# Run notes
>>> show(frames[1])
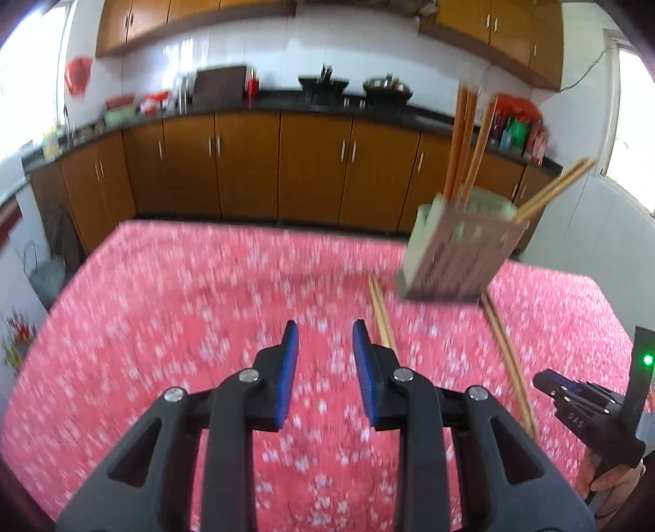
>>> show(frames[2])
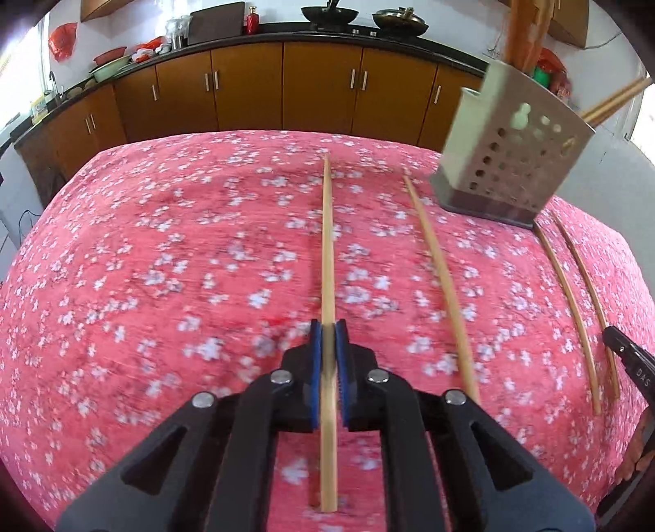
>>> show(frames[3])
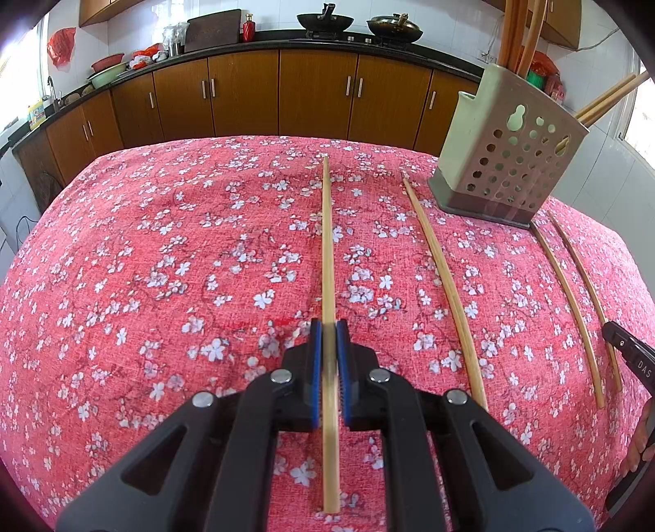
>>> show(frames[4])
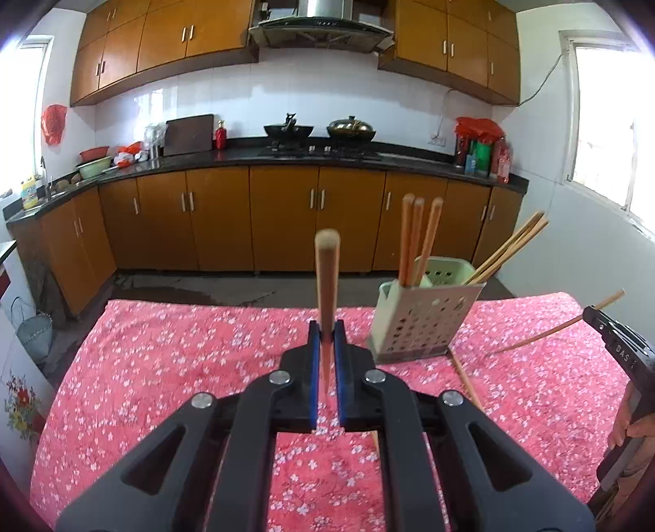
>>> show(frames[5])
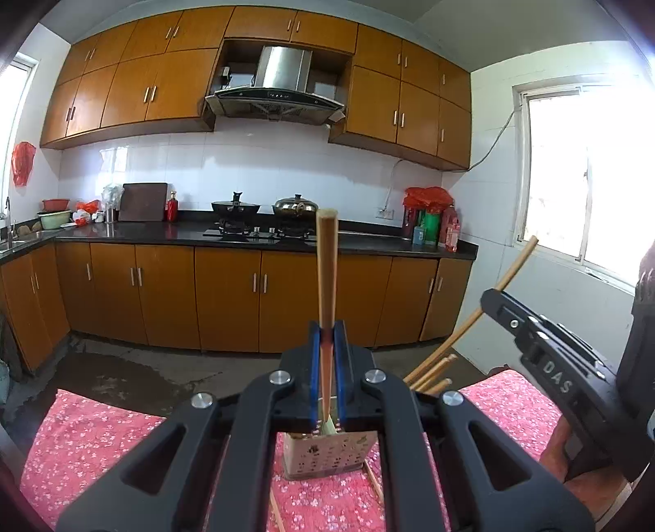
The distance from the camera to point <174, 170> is 157 centimeters.
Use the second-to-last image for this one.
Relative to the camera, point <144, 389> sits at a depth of 25 centimeters.
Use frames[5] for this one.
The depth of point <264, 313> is 146 centimeters.
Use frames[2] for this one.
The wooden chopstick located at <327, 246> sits 16 centimeters from the camera.
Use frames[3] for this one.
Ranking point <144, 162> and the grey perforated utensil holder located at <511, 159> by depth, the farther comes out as point <144, 162>.
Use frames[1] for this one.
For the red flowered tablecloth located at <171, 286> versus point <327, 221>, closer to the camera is the red flowered tablecloth located at <171, 286>.
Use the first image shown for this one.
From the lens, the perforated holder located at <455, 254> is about 26 centimeters away.
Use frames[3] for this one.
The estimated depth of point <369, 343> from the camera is 13 centimeters.
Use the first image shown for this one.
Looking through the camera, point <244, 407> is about 6 centimeters away.
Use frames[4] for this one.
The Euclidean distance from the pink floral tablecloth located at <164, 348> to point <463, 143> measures 224 centimeters.
